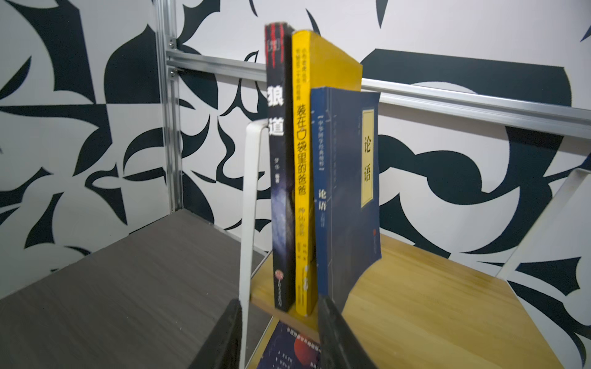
Which sits closer to the camera, pixel (105,329) or pixel (436,261), in this frame?
Answer: pixel (436,261)
Identify whichever of pixel (295,106) and pixel (517,343) lies farther from the camera.
Answer: pixel (517,343)
hey which is further back, pixel (156,63) or pixel (516,224)
Answer: pixel (156,63)
Give the 3D distance separating pixel (408,95) and pixel (156,63). Roughly is fine.
Answer: 576 mm
